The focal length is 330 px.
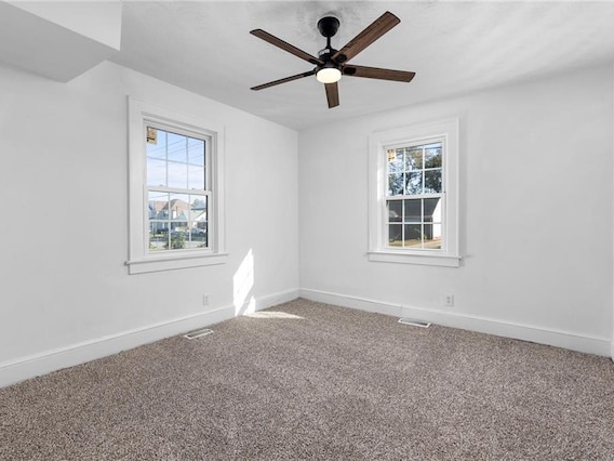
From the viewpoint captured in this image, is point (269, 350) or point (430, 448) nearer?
point (430, 448)

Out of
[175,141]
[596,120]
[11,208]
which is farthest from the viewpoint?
[175,141]

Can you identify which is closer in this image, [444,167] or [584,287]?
[584,287]

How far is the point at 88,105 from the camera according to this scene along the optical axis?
277 centimetres

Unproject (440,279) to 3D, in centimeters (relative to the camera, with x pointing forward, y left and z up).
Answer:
(375, -150, -55)

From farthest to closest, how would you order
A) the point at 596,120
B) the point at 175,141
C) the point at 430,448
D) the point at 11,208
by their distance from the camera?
the point at 175,141
the point at 596,120
the point at 11,208
the point at 430,448

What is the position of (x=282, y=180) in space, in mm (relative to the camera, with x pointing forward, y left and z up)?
(4747, 345, 713)

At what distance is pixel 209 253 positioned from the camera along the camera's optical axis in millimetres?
3773

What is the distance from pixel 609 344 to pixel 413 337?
1.59 meters

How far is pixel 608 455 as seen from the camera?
1.66 m

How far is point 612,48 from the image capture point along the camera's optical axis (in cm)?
260

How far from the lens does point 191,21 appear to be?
2.32 m

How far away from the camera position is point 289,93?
357 centimetres

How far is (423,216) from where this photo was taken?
156 inches

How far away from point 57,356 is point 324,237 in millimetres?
3166

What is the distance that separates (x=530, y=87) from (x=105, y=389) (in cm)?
439

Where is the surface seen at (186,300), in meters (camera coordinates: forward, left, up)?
(3.56, 1.28, -0.74)

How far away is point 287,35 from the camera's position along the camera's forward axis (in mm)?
2473

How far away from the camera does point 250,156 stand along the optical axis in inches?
168

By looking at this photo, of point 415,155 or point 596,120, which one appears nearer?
point 596,120

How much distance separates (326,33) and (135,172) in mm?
2078

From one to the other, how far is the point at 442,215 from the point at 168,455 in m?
3.34

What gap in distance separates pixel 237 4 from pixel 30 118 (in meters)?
1.73
